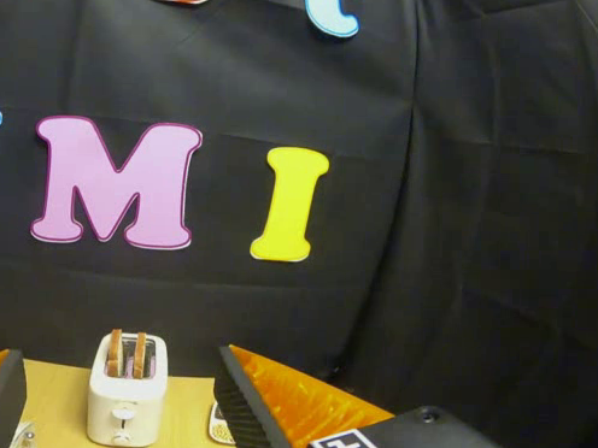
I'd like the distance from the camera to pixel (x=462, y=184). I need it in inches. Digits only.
38.5
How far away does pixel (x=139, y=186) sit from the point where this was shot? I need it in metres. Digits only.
0.771
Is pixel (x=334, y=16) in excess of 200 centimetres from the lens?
no
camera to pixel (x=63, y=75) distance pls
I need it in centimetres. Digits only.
66.0
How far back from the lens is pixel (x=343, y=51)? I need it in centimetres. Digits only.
93.9
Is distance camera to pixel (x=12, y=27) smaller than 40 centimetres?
no
